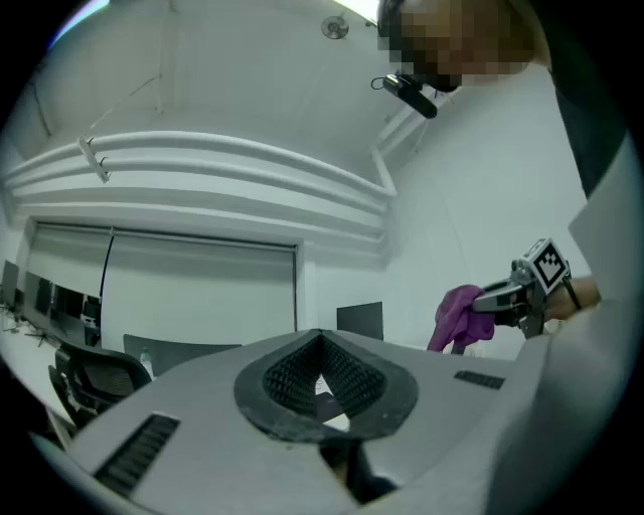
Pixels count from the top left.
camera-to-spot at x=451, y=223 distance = 1.19m.
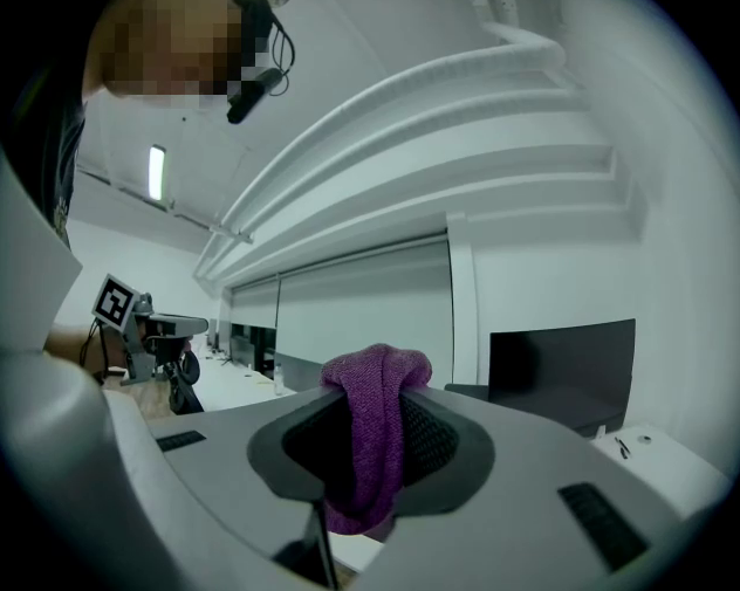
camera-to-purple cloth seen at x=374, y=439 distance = 0.08m.
